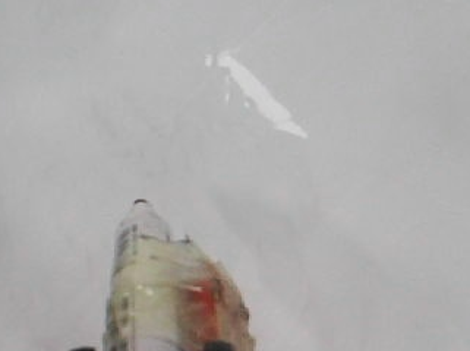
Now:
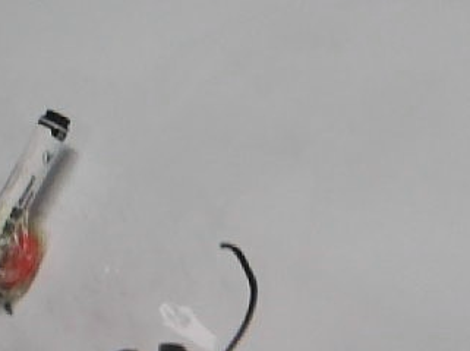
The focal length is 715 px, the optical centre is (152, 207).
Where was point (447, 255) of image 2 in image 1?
out of view
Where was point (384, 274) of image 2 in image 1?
out of view
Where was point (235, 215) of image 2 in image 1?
[339, 197]
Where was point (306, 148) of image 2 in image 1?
[463, 118]
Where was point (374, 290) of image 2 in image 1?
out of view
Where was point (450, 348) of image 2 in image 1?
out of view
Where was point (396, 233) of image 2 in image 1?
out of view
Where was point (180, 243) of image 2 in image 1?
[259, 218]
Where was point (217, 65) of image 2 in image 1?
out of view
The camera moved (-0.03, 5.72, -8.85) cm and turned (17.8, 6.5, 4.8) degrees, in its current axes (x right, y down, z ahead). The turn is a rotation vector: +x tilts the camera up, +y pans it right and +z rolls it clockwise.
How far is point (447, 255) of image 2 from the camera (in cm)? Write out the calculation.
Match in image 1: out of view, so can't triangulate
Depth by eye ≈ 25.3 cm
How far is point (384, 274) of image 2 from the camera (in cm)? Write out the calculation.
Match in image 1: out of view, so can't triangulate
Depth by eye ≈ 26.2 cm
